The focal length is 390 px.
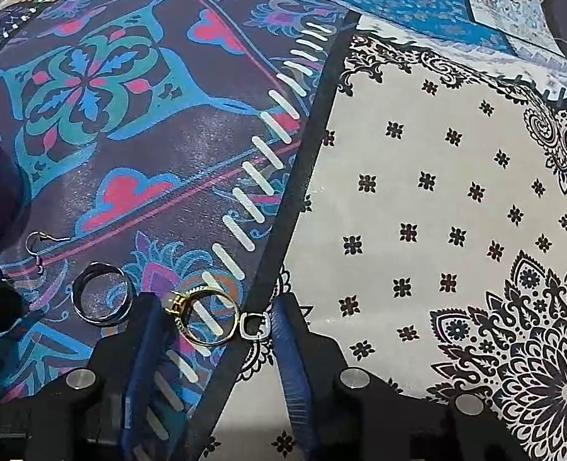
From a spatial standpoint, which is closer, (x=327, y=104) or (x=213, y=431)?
(x=213, y=431)

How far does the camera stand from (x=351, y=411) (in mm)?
76

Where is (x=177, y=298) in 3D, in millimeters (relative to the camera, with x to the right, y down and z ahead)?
(-34, 23, 124)

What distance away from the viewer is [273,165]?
0.136 meters

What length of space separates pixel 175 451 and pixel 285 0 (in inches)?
8.33

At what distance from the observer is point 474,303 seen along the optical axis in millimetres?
118

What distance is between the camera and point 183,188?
0.133 meters

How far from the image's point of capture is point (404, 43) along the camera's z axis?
0.167 metres

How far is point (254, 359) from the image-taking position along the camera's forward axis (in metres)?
0.118

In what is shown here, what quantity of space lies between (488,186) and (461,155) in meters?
0.016

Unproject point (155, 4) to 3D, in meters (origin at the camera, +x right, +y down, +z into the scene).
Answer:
(-0.066, -0.124, 0.178)

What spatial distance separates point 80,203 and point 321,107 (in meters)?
0.099

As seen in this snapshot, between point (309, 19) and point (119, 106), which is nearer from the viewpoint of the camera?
point (119, 106)

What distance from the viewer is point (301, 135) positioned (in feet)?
0.455

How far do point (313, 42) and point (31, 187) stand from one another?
0.137 meters

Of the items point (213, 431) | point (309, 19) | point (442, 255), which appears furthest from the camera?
point (309, 19)

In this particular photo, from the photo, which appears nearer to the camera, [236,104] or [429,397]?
[429,397]

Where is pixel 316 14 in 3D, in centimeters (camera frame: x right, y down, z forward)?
(2.1, -10.8, 17.7)

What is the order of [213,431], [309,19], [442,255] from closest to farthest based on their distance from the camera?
[213,431]
[442,255]
[309,19]

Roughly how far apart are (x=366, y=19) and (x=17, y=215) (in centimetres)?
19.3

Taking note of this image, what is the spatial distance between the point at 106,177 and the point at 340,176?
0.087 meters

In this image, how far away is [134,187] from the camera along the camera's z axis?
0.439 ft

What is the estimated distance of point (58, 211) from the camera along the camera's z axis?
132 millimetres
